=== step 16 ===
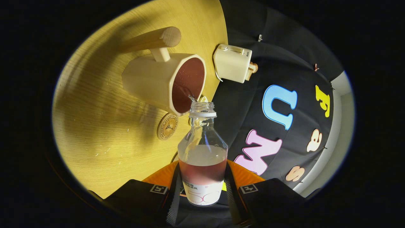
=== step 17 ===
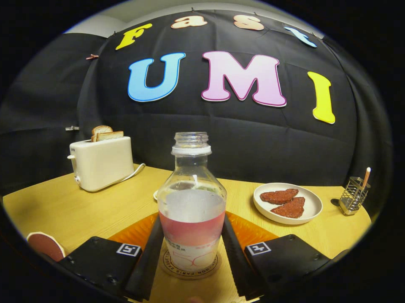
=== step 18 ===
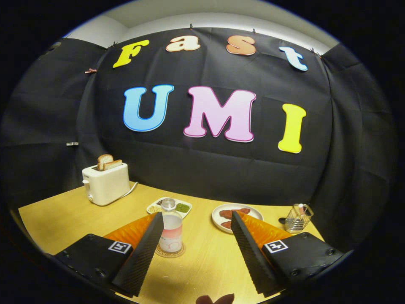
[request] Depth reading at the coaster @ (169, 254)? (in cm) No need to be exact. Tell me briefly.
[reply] The depth is 23 cm.
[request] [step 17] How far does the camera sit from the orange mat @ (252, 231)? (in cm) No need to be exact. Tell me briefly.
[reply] Its depth is about 9 cm.
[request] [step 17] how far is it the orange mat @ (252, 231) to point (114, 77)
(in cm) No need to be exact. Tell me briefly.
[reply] I get 97 cm.
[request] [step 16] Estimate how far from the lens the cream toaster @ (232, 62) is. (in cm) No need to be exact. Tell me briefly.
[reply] Approximately 37 cm.
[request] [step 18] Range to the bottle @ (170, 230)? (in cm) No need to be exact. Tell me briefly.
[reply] 23 cm, roughly.
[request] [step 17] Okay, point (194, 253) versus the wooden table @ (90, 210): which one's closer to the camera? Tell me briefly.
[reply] Point (194, 253) sits closer.
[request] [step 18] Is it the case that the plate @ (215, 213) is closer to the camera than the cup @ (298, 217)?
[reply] no
